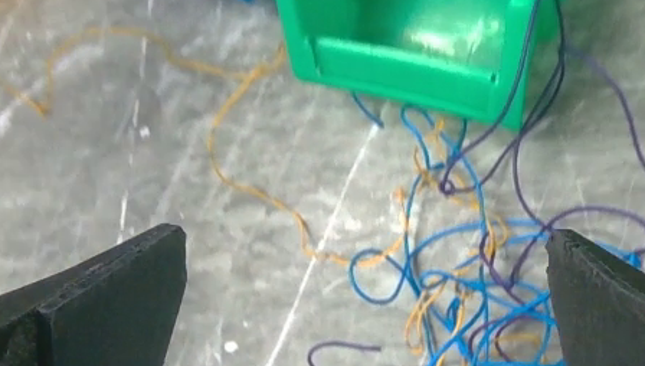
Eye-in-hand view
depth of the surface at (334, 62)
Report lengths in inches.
12.1 in
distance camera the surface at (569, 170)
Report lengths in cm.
29.3 cm
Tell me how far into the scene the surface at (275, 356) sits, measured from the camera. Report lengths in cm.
34.7 cm
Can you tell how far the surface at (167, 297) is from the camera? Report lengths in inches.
5.5 in
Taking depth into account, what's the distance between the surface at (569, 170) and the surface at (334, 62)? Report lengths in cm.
12.6 cm
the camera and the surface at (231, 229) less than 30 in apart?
yep
